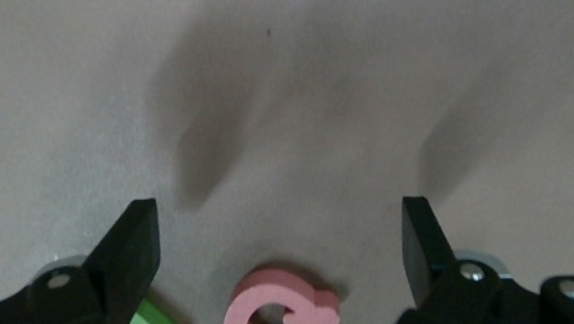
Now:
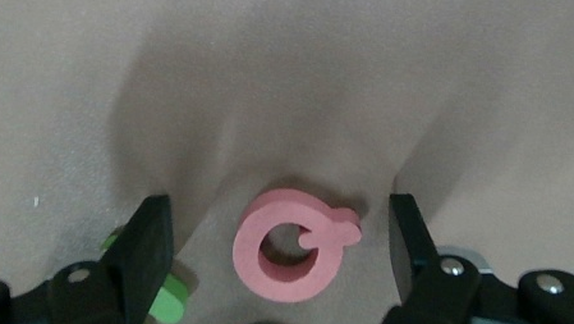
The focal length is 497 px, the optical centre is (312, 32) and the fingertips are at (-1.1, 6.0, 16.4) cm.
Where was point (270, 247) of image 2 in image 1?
[258, 319]
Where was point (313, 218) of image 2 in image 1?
[297, 301]
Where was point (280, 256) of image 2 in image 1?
out of view
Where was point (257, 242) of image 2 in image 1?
[246, 317]
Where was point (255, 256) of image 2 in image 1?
out of view
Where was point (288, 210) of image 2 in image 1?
[275, 292]
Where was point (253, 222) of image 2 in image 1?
[244, 300]
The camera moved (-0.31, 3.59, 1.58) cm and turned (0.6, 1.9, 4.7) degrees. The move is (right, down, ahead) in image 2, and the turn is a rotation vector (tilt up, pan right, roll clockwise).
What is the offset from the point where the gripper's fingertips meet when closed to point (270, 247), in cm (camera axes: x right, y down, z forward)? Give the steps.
Match in image 1: (258, 319)
Lens distortion: small
Without the rotation = (258, 319) rotated by (-0.6, -1.9, -4.7) degrees = (265, 331)
Shift in y = 331 - 247 = 84 px
Pixels from centre = 331 - 32 = 299 px
Depth = (focal length × move down - pixels from centre × move ahead) / shift = (497 × 3.59 - 299 × 1.58) / 84 = (1784.23 - 472.42) / 84 = 1311.81 / 84 = 15.6 cm
Right of the camera = (x - centre x) × depth / focal length = (270 - 312) × 15.6 / 497 = -1.3 cm
Down from the camera = (y - centre y) × depth / focal length = (247 - 32) × 15.6 / 497 = 6.7 cm
From the fingertips = (right, down, depth) - fingertips = (-1.3, 6.7, 15.6) - (-1.1, 6.0, 16.4) = (-0.2, 0.7, -0.8) cm
Between the fingers? yes
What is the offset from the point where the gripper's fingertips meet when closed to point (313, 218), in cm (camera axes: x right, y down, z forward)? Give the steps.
Match in image 1: (297, 301)
Lens distortion: small
Without the rotation = (297, 301) rotated by (-0.6, -1.9, -4.7) degrees = (303, 309)
Shift in y = 309 - 218 = 91 px
Pixels from centre = 309 - 32 = 277 px
Depth = (focal length × move down - pixels from centre × move ahead) / shift = (497 × 3.59 - 277 × 1.58) / 91 = (1784.23 - 437.66) / 91 = 1346.57 / 91 = 14.8 cm
Right of the camera = (x - centre x) × depth / focal length = (313 - 312) × 14.8 / 497 = 0.0 cm
Down from the camera = (y - centre y) × depth / focal length = (218 - 32) × 14.8 / 497 = 5.5 cm
From the fingertips = (right, down, depth) - fingertips = (0.0, 5.5, 14.8) - (-1.1, 6.0, 16.4) = (1.1, -0.5, -1.6) cm
Between the fingers? yes
